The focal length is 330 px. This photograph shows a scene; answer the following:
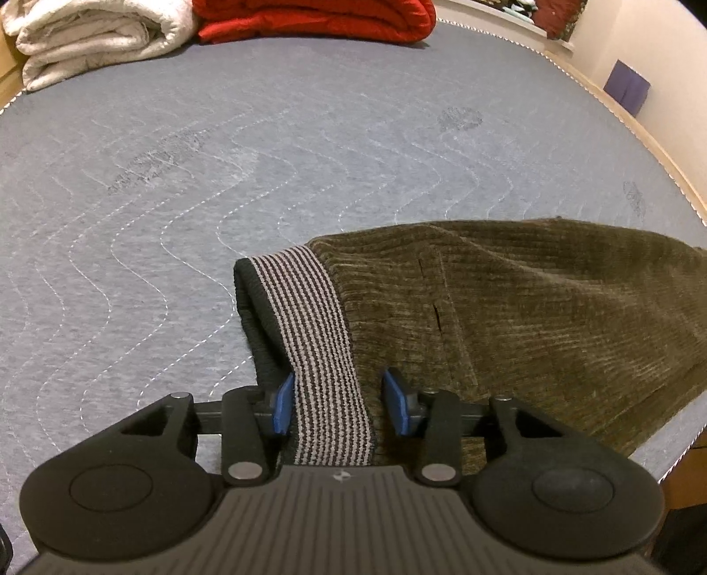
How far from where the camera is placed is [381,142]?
0.362 m

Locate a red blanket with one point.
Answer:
[318, 17]

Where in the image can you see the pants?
[553,310]

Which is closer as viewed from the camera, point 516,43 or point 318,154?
point 318,154

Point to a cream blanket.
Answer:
[88, 36]

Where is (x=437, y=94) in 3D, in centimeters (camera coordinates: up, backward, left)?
(35.6, -47.4, -16.0)

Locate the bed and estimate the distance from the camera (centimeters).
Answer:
(266, 155), 32.2 centimeters

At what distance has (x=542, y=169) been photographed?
15.54 inches

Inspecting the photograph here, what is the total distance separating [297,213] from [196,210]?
9.2cm

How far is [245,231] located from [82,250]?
0.534 feet

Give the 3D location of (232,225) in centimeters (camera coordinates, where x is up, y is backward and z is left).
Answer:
(6.3, -26.3, 9.5)

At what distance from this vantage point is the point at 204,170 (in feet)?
0.976

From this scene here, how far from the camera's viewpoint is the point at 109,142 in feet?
1.028

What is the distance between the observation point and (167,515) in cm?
4.3

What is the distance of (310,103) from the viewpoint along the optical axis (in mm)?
397

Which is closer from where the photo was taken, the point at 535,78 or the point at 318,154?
the point at 318,154

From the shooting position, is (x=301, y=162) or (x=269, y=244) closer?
(x=269, y=244)

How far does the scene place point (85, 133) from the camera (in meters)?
0.322

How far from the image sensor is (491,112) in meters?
0.470

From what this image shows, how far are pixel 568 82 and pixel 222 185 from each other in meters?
1.361

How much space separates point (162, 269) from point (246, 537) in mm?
238
